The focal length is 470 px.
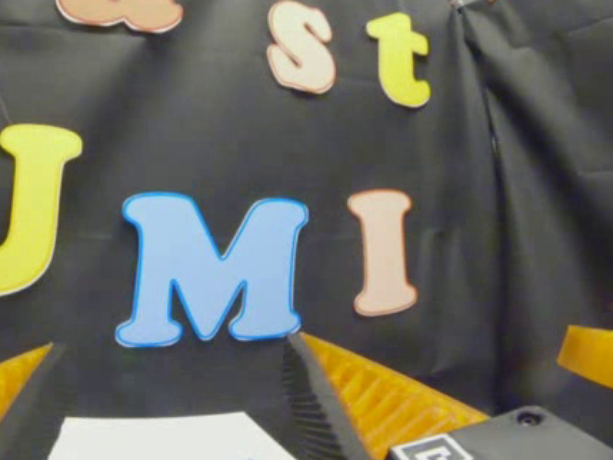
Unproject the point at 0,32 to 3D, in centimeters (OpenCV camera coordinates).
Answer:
(-54.0, -39.6, 61.1)

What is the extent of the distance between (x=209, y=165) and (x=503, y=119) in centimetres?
86.6

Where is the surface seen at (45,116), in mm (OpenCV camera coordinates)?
(-442, -212, 661)

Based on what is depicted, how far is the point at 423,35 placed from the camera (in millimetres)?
1208

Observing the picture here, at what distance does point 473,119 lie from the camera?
3.958 ft

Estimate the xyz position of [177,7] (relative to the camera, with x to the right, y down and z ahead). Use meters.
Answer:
(-0.244, -0.512, 0.799)

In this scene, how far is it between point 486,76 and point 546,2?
1.081 ft

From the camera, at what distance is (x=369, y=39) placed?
3.569ft

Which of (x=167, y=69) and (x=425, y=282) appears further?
(x=425, y=282)

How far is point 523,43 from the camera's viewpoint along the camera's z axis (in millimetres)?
1137

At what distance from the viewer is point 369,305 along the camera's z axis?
0.995 m

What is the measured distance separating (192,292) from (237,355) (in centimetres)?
17.2

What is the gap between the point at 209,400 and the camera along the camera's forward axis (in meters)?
0.811

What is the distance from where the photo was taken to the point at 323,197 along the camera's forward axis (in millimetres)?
962

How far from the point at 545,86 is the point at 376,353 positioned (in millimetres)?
853

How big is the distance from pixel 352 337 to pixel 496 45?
101.0 centimetres

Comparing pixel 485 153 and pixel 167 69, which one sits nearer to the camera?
pixel 167 69

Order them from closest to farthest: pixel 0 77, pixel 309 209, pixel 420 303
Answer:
1. pixel 0 77
2. pixel 309 209
3. pixel 420 303

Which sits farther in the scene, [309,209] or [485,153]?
[485,153]

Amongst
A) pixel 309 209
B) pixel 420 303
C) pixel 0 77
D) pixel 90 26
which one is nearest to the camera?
pixel 0 77

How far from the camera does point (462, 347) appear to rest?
109.0 centimetres

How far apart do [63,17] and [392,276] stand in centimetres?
92.9

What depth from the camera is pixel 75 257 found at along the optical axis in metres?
0.682
